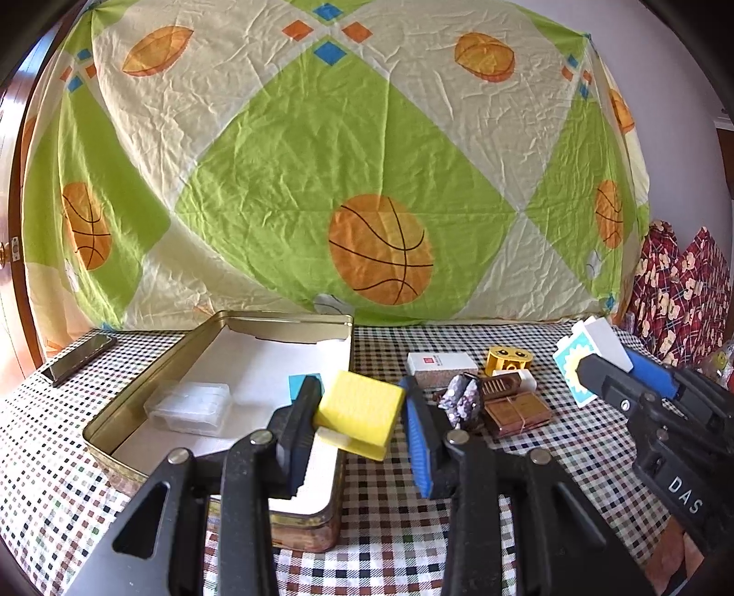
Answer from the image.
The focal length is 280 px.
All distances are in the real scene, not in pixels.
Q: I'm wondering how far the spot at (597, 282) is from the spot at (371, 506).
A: About 649 millimetres.
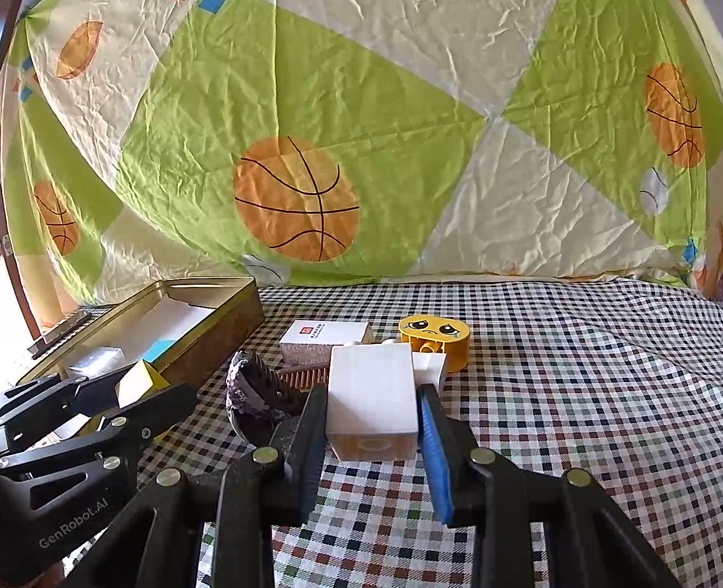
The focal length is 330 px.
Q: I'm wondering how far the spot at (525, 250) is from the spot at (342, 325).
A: About 248 millimetres.
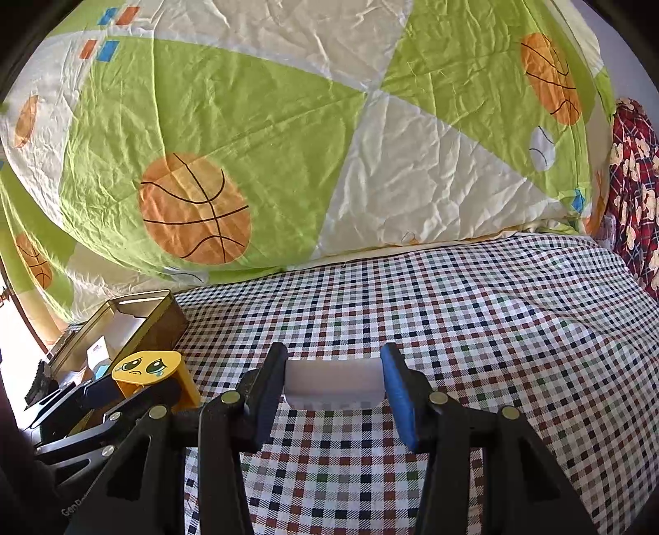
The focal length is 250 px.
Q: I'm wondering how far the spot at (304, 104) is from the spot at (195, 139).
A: About 129 millimetres.
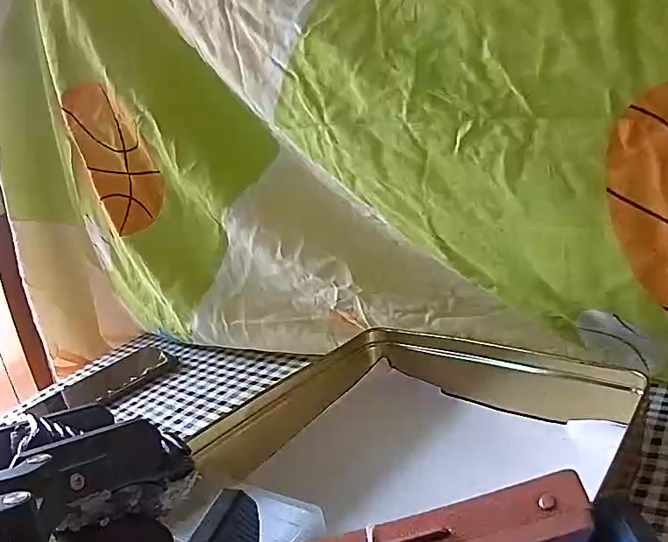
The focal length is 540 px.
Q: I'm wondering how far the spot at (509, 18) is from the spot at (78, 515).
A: About 316 millimetres.
